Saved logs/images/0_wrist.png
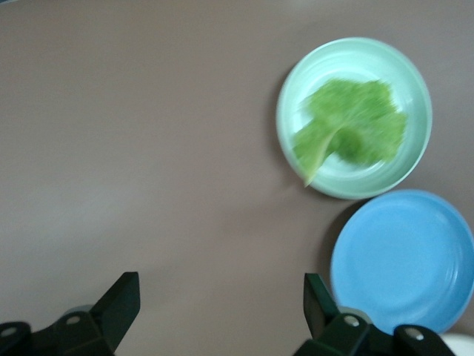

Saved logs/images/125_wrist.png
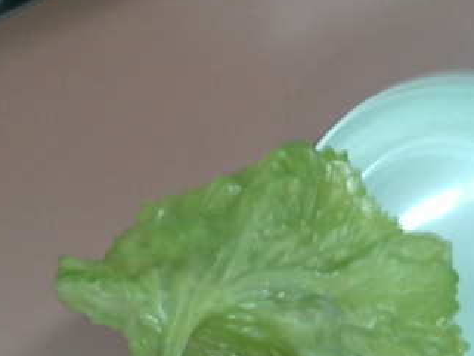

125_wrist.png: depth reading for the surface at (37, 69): 35.2 cm
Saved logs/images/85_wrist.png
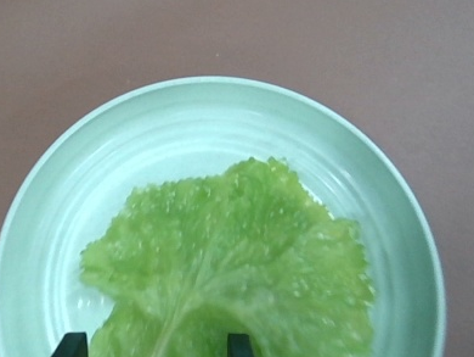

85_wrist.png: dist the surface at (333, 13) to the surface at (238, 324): 19.8 cm
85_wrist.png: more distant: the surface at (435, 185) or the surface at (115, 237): the surface at (435, 185)
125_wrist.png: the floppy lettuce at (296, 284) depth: 17.2 cm
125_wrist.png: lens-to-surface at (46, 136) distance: 34.2 cm
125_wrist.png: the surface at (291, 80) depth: 35.1 cm
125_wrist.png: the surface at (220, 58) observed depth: 35.4 cm
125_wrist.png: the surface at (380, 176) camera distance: 32.5 cm
